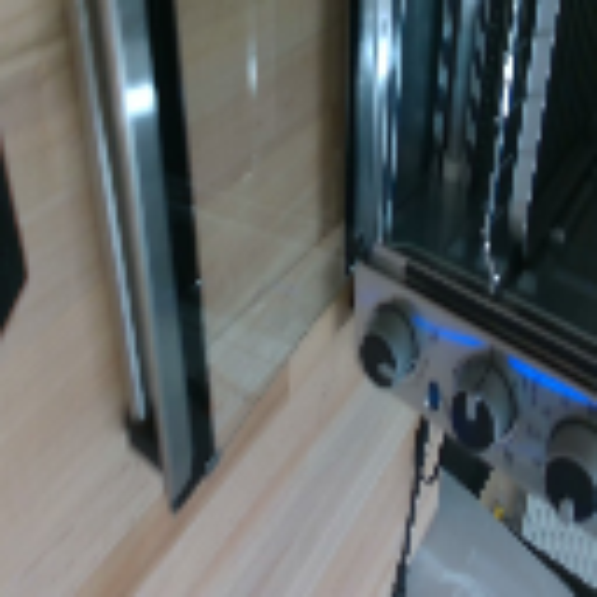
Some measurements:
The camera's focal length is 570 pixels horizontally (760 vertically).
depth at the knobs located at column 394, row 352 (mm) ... 365
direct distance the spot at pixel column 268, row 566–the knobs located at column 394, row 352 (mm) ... 161
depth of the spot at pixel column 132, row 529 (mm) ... 305
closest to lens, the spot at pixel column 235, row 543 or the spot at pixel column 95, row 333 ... spot at pixel column 95, row 333
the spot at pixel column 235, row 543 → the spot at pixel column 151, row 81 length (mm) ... 251
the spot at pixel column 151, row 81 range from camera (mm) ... 213
